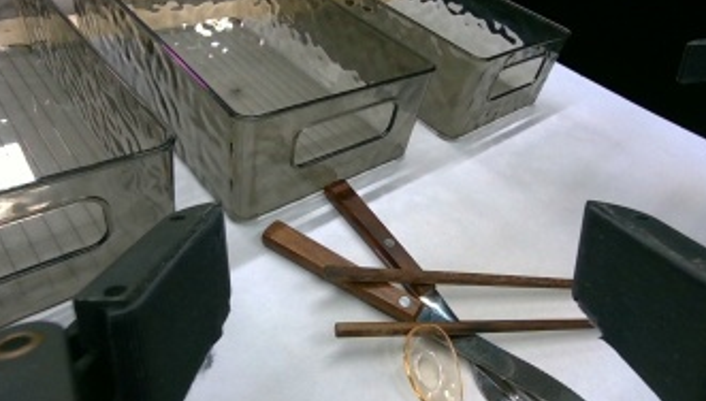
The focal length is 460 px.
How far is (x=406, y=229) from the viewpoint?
11.83 inches

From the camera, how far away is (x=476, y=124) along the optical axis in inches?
15.74

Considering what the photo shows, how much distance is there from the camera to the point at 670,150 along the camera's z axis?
1.482 feet

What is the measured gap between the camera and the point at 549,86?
19.95 inches

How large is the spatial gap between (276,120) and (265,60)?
0.686ft

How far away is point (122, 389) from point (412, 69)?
29.2 cm

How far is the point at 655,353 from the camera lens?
0.08 m

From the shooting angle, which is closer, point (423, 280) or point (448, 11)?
point (423, 280)

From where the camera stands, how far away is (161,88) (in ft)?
0.96

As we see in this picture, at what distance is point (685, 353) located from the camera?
69mm

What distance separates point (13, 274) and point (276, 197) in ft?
0.43

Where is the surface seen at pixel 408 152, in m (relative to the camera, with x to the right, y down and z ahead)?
(0.044, -0.038, 0.366)

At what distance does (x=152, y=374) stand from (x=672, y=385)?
8.0 cm

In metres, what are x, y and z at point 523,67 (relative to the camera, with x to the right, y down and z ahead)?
(0.147, -0.115, 0.391)

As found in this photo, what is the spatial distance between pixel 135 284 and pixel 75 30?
0.26m

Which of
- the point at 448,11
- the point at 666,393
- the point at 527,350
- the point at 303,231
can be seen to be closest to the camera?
the point at 666,393

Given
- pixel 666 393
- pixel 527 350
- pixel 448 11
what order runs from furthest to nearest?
pixel 448 11, pixel 527 350, pixel 666 393

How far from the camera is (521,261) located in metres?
0.30

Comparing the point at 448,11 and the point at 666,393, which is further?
the point at 448,11

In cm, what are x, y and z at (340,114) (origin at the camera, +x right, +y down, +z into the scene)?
(-0.7, -5.0, 27.0)

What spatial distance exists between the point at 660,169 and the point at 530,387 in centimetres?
30.3

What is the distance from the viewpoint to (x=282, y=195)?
0.935 feet

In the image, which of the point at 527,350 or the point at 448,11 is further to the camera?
the point at 448,11
